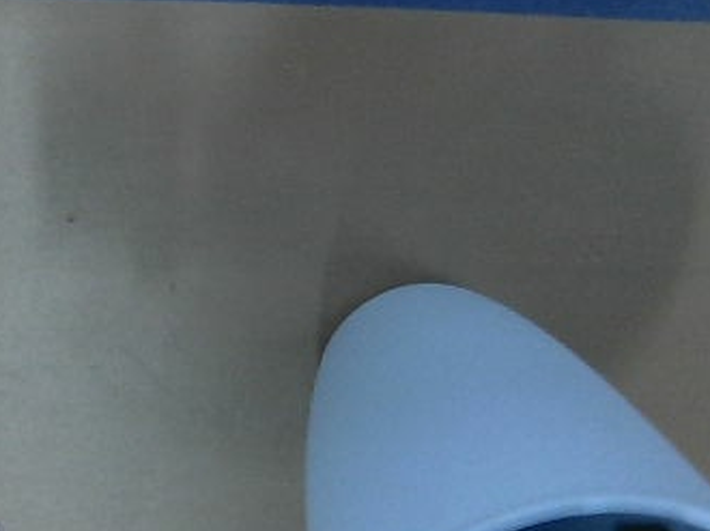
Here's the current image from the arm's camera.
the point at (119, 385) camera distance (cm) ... 25.0
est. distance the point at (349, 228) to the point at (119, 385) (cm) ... 7.1
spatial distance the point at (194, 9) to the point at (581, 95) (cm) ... 9.3
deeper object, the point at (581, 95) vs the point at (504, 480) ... point at (581, 95)
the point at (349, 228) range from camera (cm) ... 24.2
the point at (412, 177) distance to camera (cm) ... 23.9
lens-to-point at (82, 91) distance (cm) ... 21.7
